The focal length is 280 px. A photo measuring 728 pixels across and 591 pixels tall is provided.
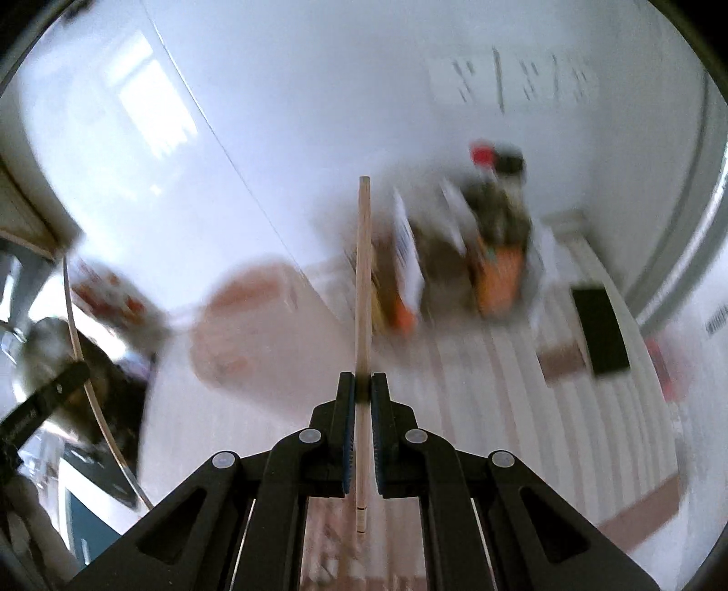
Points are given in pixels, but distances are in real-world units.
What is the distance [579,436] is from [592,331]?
158 mm

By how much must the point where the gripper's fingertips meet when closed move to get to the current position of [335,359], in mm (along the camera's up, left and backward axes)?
(-13, 28, -136)

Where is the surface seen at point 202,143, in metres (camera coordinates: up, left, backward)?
(0.208, 0.202, -0.263)

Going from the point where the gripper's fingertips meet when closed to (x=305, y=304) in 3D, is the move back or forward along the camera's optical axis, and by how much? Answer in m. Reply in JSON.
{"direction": "forward", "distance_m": 0.103}

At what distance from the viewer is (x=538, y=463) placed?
0.835 ft

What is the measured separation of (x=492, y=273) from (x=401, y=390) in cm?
19.2

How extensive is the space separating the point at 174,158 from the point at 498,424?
547 mm

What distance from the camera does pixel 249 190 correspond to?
336 millimetres

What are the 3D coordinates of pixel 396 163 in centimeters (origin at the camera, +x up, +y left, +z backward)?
(18.6, -4.2, -32.3)

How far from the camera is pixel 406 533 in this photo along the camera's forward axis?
0.254 m

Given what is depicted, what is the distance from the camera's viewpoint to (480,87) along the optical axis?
23.0 cm

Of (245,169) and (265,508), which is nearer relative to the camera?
(265,508)

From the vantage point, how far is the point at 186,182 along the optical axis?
0.303m

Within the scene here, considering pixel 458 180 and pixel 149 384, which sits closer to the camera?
pixel 458 180

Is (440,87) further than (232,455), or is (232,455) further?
(440,87)

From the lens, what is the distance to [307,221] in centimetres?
39.3

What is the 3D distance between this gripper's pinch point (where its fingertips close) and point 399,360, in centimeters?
26.7

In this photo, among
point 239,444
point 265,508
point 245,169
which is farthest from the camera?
point 239,444

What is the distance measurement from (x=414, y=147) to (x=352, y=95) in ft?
0.336

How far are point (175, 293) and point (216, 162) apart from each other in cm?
33.0

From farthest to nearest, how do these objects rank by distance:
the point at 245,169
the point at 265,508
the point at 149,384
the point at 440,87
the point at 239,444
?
the point at 149,384
the point at 239,444
the point at 245,169
the point at 440,87
the point at 265,508

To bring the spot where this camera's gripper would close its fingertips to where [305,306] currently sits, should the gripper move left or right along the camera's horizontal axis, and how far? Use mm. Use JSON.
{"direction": "left", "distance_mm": 49}

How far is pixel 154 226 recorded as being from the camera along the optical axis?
1.150 ft

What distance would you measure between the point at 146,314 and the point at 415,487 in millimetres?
730

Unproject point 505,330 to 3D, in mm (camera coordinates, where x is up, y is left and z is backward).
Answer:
(-32, -205, -366)

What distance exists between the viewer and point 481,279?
0.315 meters

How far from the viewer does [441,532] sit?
39 millimetres
